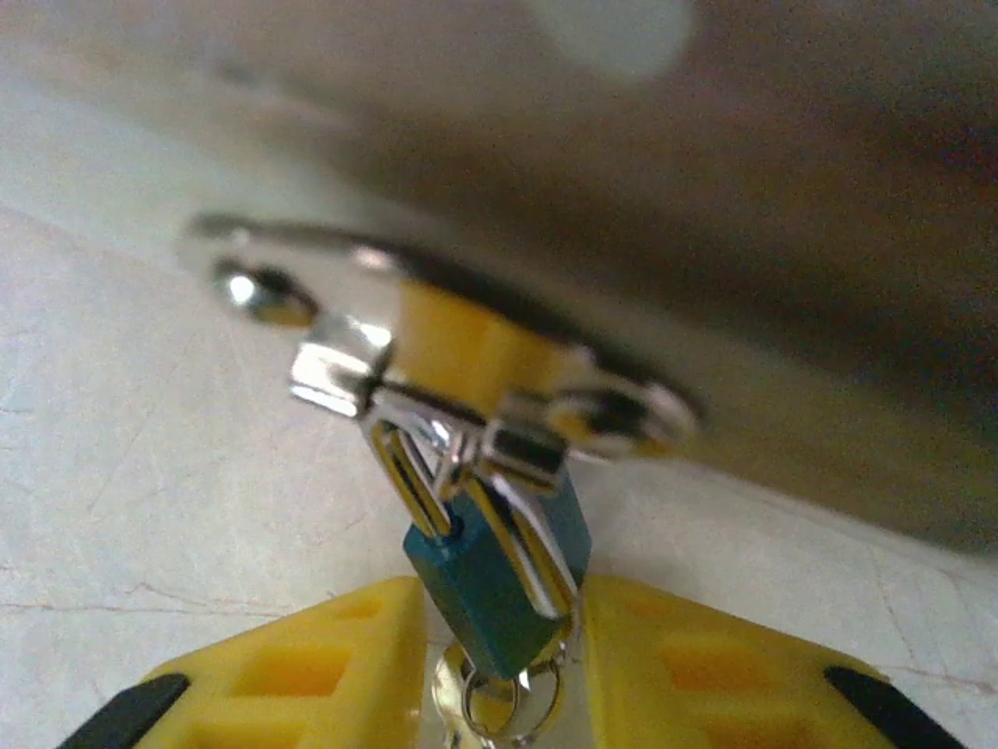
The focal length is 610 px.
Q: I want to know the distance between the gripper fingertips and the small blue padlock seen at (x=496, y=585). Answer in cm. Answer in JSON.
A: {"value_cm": 1.0}
